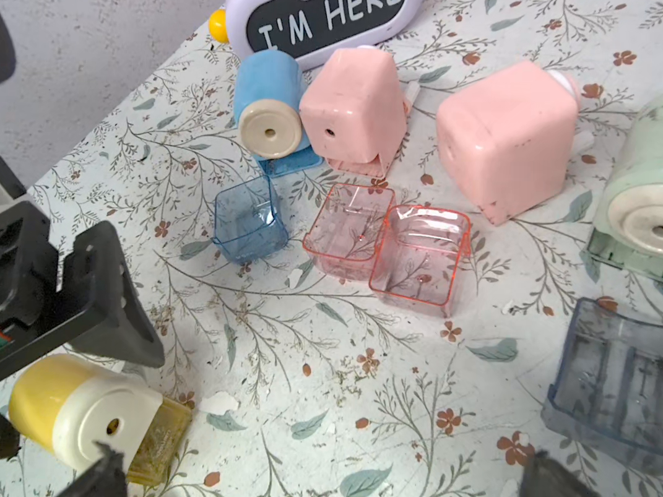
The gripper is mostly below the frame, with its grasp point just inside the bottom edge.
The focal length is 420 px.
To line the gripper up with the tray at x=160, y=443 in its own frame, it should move 0.106 meters to the left and 0.130 meters down.
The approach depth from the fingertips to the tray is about 0.118 meters.
